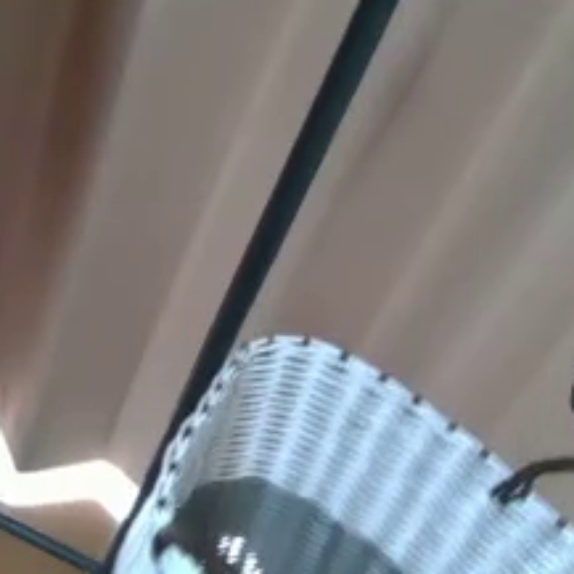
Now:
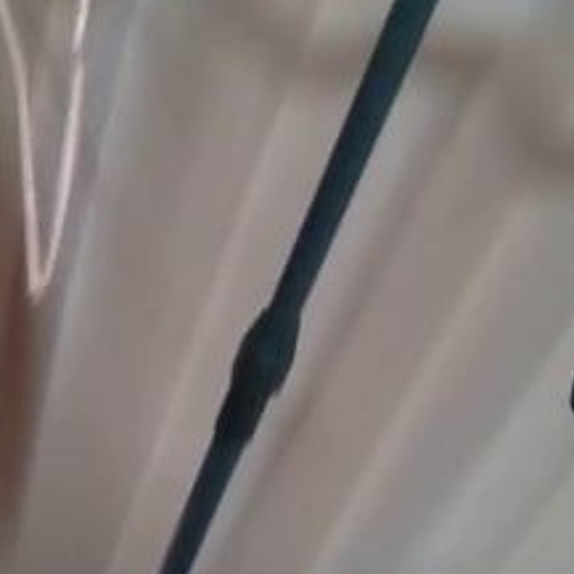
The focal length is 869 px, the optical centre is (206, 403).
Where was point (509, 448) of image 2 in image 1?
out of view
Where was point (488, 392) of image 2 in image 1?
out of view
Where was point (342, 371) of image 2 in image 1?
[452, 31]
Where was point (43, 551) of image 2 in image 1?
[91, 297]
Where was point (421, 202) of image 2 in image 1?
out of view
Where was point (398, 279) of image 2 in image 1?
out of view
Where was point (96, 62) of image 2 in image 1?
out of view
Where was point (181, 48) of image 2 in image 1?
out of view
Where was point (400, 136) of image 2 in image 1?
out of view
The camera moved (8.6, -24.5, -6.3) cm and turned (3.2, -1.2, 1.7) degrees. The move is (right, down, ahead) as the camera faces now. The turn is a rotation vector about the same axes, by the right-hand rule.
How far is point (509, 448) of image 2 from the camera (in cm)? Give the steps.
Same point in image 1: out of view, so can't triangulate
Estimated depth ≈ 81.0 cm
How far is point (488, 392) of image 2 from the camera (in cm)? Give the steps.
Same point in image 1: out of view, so can't triangulate
Estimated depth ≈ 77.3 cm
